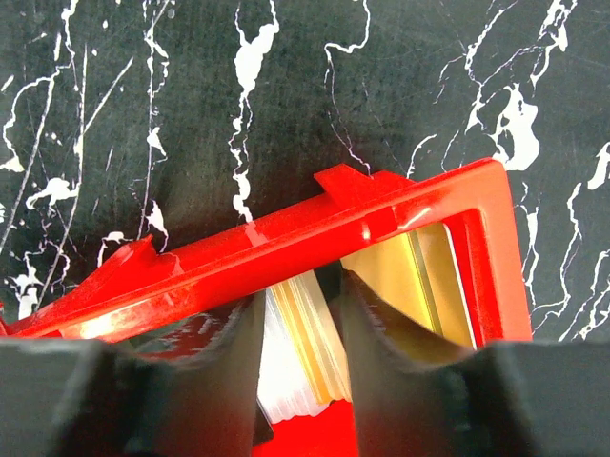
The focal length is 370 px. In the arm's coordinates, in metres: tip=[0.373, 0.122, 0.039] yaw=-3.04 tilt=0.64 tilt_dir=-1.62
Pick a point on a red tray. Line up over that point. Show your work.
Red tray: at (286, 237)
Going straight down, the gripper lands at: (303, 278)
Offset right in the picture: about -0.009 m
Offset up in the picture: about 0.030 m
Picture right, in the arm's axes = (cos(yaw), sin(yaw)) = (cos(-3.04), sin(-3.04)) = (-0.995, -0.101)
Picture up, in the arm's axes = (-sin(yaw), cos(yaw)) = (0.101, -0.995)
Move = offset right * picture right + offset up * picture up = -0.009 * (-0.995, -0.101) + 0.030 * (0.101, -0.995) = (0.012, -0.029) m
New position = tip + move = (0.373, 0.122) + (0.012, -0.029) = (0.385, 0.093) m
Length of the move = sqrt(0.012^2 + (-0.029)^2) = 0.031 m
Already lined up (within 0.02 m)? 0.031 >= 0.02, so no
